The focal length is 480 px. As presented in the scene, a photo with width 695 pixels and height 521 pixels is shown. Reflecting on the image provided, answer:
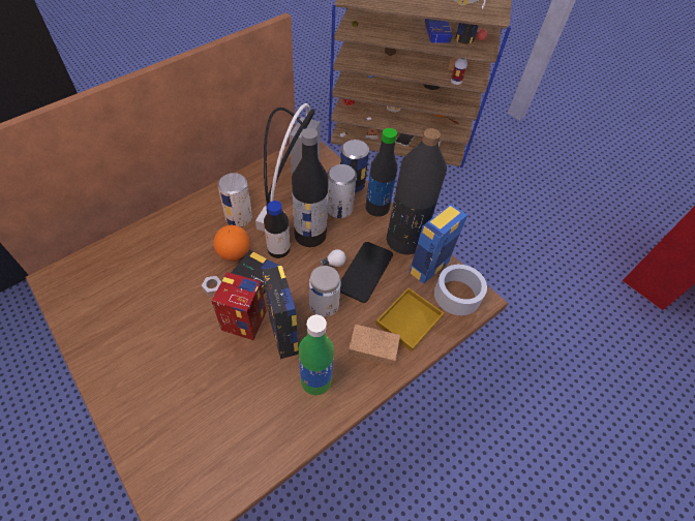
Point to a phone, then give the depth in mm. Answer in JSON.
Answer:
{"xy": [365, 272], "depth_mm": 1062}

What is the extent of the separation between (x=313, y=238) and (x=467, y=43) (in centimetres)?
144.9

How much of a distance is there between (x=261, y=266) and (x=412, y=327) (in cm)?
34.7

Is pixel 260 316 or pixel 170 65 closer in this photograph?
pixel 260 316

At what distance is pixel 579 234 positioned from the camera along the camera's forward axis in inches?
89.19

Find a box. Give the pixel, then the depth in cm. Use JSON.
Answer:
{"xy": [437, 243], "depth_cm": 94.4}

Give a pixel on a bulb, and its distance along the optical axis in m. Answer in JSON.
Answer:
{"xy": [334, 258], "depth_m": 1.048}

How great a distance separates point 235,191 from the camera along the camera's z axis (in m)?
1.029

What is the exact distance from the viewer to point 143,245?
1078 mm

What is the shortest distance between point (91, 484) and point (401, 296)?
4.164 ft

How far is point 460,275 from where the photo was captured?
1.054 meters

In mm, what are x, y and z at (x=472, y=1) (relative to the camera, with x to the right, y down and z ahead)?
(503, -1055, 1993)

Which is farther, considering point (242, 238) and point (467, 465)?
point (467, 465)

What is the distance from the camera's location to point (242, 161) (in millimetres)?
1371

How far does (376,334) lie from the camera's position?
94.8 centimetres

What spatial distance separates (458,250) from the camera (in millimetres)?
2170

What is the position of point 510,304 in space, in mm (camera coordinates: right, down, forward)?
(663, 180, 2022)

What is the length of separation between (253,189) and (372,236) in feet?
1.083

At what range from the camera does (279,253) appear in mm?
1066

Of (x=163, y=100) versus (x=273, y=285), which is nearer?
(x=273, y=285)
